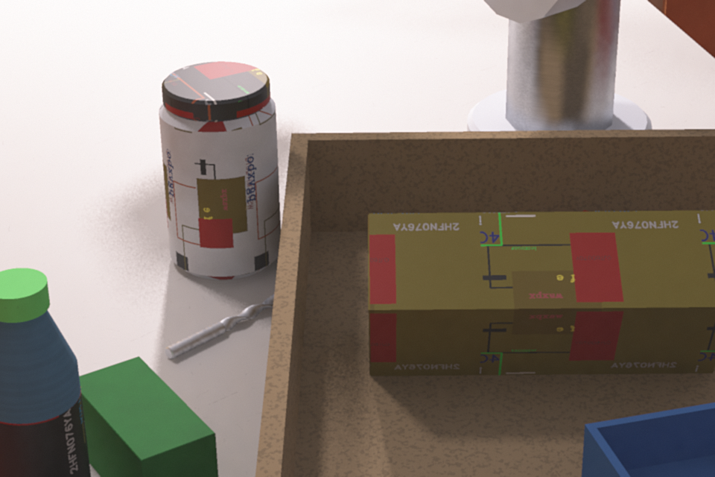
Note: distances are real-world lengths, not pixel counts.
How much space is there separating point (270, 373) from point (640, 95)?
61.8cm

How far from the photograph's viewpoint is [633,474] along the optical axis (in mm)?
862

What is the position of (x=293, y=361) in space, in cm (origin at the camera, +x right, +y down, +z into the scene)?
(-3.6, 6.9, 87.9)

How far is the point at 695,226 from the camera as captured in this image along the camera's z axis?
93.7cm

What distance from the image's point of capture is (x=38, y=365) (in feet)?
2.467

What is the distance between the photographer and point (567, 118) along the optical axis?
1174mm

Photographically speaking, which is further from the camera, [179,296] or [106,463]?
[179,296]

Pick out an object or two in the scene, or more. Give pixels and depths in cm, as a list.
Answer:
- box (541, 293): 90.9 cm

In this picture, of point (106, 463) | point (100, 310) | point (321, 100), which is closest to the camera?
point (106, 463)

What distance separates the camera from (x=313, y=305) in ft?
3.392

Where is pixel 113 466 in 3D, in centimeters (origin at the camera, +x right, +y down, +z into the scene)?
(-13.2, 12.4, 85.2)

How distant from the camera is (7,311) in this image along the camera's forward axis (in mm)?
740

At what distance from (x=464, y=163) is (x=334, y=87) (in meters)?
0.296

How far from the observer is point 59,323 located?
102.4 cm

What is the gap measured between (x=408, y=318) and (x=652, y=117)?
18.49 inches

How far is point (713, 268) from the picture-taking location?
918 millimetres

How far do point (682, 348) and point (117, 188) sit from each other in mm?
470

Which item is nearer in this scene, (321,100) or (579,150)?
(579,150)
